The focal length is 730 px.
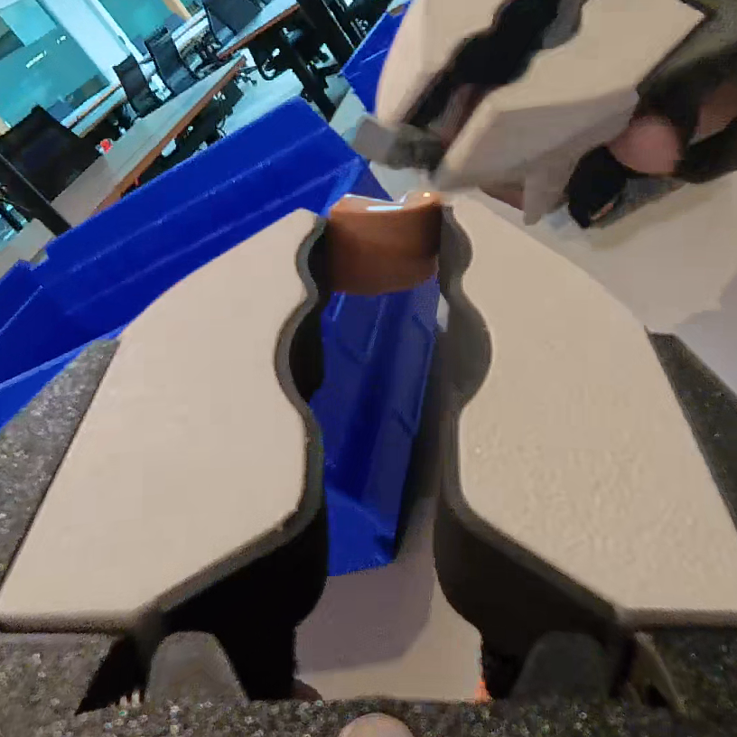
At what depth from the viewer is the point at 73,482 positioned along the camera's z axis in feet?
0.26

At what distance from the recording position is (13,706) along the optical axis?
0.06 meters

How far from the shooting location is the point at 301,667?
1.191ft

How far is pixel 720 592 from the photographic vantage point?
0.07 meters

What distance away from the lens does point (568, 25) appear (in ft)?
0.68

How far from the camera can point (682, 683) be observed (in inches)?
2.43

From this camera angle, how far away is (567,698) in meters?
0.06

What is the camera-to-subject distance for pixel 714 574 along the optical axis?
68 millimetres
